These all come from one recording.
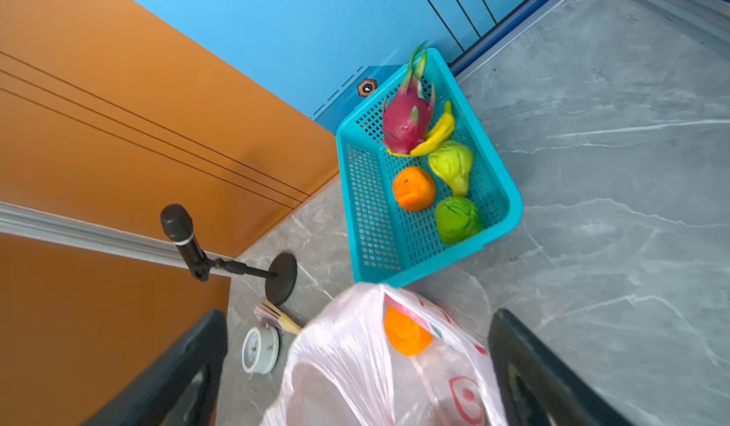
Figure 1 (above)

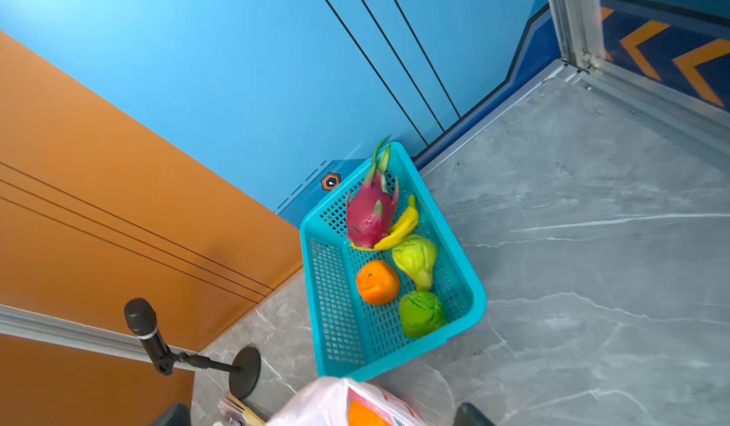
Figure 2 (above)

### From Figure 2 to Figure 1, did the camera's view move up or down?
Down.

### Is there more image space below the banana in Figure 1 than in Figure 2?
Yes.

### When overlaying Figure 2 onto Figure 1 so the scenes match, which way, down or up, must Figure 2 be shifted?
Up.

